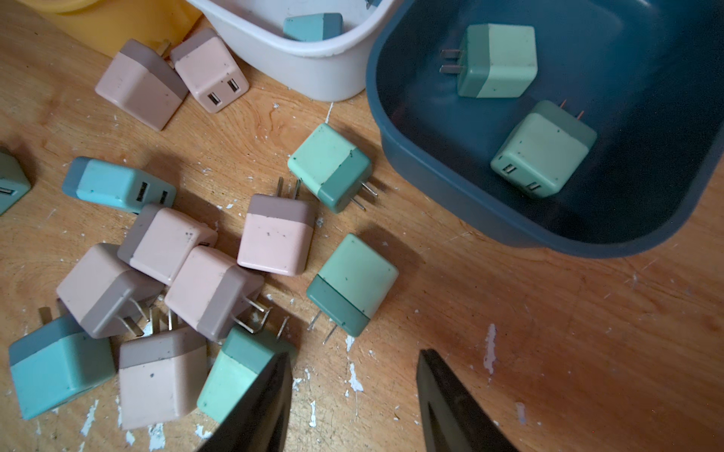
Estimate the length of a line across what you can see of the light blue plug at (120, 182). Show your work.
True span: about 2.6 cm
Edge pixels: (114, 208), (125, 167)
Span in the image = sqrt((125 - 114)^2 + (208 - 167)^2) = 42 px
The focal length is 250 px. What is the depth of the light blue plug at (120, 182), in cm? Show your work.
Distance from the camera = focal length * true span / span in the image = 250 * 2.6 / 42 = 15.5 cm
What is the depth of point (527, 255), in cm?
17.4
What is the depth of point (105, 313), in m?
0.160
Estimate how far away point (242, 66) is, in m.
0.223
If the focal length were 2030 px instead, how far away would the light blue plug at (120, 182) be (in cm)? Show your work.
Distance from the camera = focal length * true span / span in the image = 2030 * 2.6 / 42 = 125.7 cm
